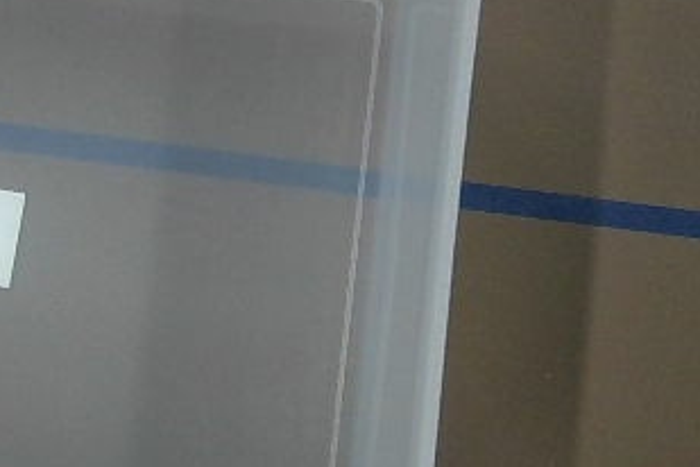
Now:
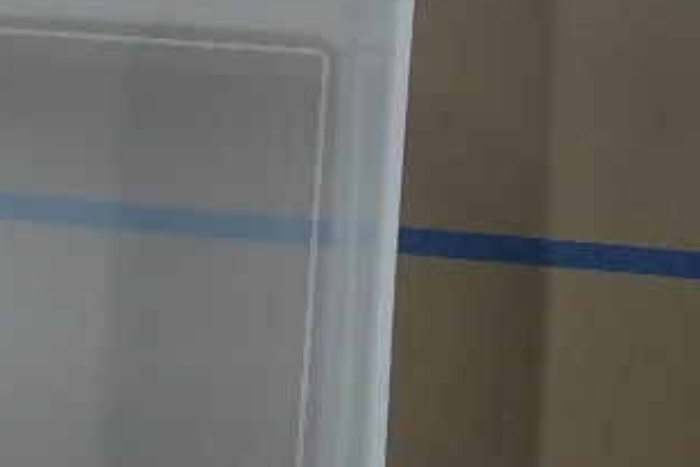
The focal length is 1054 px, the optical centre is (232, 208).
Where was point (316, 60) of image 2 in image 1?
[369, 8]
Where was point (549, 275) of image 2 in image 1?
[596, 234]
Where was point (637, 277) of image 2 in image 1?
[686, 241]
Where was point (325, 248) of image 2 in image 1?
[371, 198]
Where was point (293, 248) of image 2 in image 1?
[339, 197]
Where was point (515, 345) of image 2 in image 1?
[559, 304]
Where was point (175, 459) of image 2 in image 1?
[212, 403]
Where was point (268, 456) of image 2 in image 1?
[305, 405]
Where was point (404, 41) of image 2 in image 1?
out of view
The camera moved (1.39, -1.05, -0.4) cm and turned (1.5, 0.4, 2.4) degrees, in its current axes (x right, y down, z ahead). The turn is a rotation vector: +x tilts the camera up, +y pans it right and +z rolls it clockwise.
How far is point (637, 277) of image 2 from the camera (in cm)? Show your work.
In image 1: (686, 241)
Lens distortion: small
Corrected for the turn = (686, 241) rotated by (-1.5, -0.4, -2.4) degrees = (679, 250)
Parallax in x = 679 - 637 = 42 px
Pixels from centre = 679 - 232 = 447 px
Depth = (focal length * move right - pixels from centre * move ahead) / parallax = (1054 * 1.39 - 447 * (-0.4)) / 42 = (1465.06 - (-178.8)) / 42 = 1643.86 / 42 = 39.1 cm
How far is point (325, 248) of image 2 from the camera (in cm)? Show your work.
In image 1: (371, 198)
Lens distortion: small
Corrected for the turn = (371, 198) rotated by (-1.5, -0.4, -2.4) degrees = (364, 220)
Parallax in x = 364 - 325 = 39 px
Pixels from centre = 364 - 232 = 132 px
Depth = (focal length * move right - pixels from centre * move ahead) / parallax = (1054 * 1.39 - 132 * (-0.4)) / 39 = (1465.06 - (-52.8)) / 39 = 1517.86 / 39 = 38.9 cm
